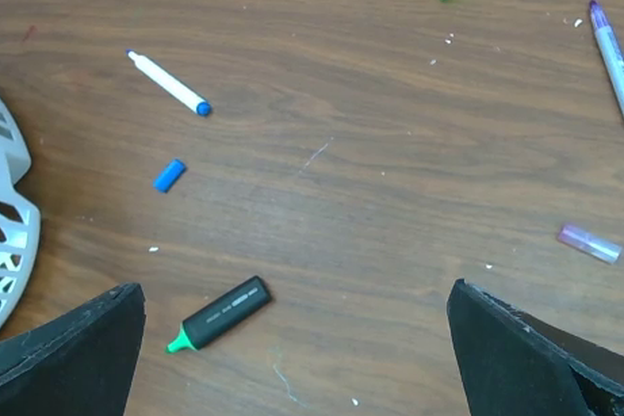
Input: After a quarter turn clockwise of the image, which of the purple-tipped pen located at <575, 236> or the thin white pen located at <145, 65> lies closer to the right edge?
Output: The thin white pen
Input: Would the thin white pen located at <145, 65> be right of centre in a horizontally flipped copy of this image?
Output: Yes
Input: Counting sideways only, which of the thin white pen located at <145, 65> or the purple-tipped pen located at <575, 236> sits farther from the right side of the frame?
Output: The thin white pen
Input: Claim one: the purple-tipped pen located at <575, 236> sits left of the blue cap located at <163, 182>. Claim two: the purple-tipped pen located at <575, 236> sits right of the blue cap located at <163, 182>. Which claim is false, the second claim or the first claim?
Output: The first claim
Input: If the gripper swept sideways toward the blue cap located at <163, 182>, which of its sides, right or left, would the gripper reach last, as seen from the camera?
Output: Left
